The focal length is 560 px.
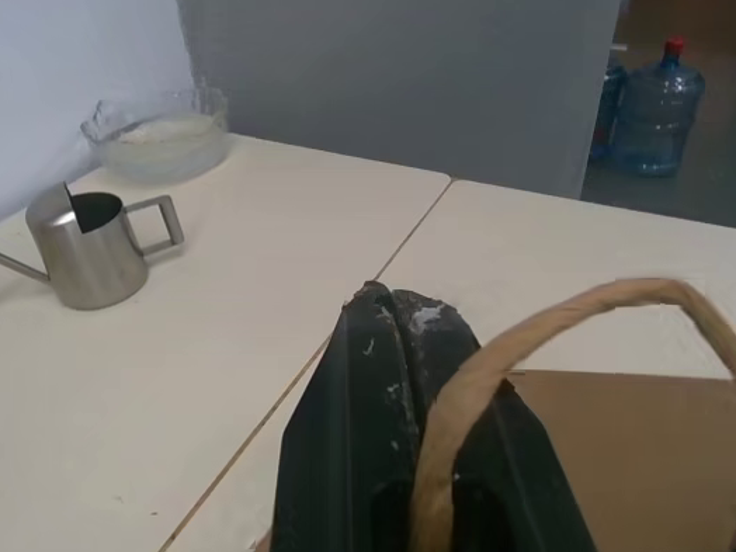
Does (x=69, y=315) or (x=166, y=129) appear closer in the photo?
(x=69, y=315)

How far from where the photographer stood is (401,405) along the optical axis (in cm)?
6.4

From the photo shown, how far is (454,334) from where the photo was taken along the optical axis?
0.07m

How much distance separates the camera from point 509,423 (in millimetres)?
64

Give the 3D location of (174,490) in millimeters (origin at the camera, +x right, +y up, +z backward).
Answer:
(-109, -121, -308)

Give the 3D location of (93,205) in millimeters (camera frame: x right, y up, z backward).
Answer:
(-218, 56, -426)

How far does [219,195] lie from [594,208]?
0.37m

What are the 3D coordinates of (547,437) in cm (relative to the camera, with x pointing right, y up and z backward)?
(2.0, -1.8, -6.4)

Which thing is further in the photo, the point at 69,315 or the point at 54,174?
the point at 54,174

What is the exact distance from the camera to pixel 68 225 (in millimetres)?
390

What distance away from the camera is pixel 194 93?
702 mm

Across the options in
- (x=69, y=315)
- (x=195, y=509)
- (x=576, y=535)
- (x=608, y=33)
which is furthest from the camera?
(x=608, y=33)

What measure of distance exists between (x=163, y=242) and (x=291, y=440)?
1.477 ft

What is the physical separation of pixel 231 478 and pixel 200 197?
0.35m

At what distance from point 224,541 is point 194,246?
0.28 m

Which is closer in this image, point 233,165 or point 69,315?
point 69,315

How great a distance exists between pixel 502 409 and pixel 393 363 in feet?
0.05

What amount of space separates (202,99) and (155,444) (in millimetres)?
497

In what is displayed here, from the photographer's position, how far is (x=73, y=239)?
1.303 feet

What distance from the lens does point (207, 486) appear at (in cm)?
31.0

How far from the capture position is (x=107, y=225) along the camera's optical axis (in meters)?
0.41

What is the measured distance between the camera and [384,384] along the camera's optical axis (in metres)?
0.07

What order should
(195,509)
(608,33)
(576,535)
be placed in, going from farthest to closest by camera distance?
(608,33) > (195,509) > (576,535)
